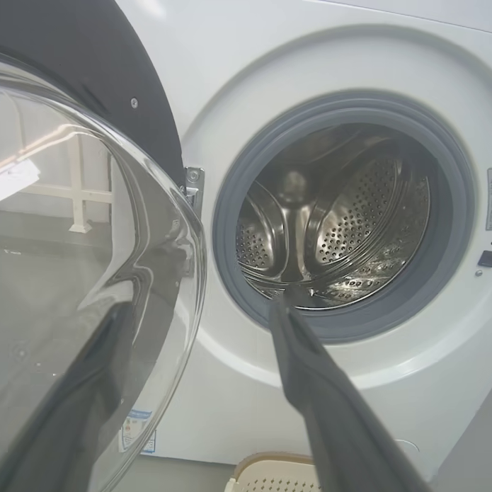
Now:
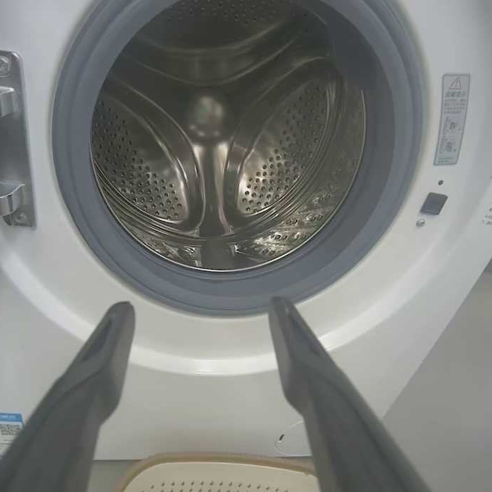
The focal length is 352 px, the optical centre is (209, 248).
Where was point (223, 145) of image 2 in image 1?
[306, 208]
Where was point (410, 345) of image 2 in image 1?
[479, 377]
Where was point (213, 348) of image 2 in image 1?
hidden
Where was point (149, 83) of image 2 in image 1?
hidden
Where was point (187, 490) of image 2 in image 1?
[288, 489]
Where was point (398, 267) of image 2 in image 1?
[463, 309]
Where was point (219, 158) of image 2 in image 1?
[302, 218]
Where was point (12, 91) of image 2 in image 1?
[197, 190]
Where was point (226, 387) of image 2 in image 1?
hidden
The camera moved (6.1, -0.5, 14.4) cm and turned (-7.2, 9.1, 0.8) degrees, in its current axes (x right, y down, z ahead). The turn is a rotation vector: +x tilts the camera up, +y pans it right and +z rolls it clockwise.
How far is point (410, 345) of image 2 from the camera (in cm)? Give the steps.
Match in image 1: (479, 377)
Lens distortion: too large to triangulate
Estimated depth ≈ 42.9 cm
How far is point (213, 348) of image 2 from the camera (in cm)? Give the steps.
Match in image 1: hidden, so can't triangulate
Estimated depth ≈ 41.6 cm
